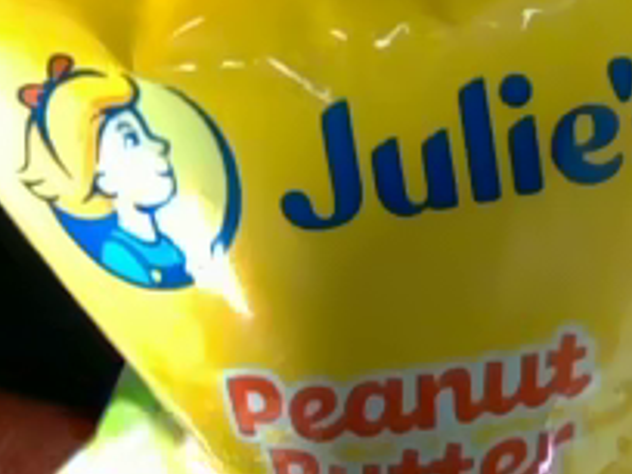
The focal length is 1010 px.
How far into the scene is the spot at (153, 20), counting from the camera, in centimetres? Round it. 7 cm.
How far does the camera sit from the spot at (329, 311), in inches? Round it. 3 in.
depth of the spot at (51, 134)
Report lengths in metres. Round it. 0.07 m.
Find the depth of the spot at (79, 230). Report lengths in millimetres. 74 mm.
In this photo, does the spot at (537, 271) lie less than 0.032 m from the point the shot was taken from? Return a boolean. False
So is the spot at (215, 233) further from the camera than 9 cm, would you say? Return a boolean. False
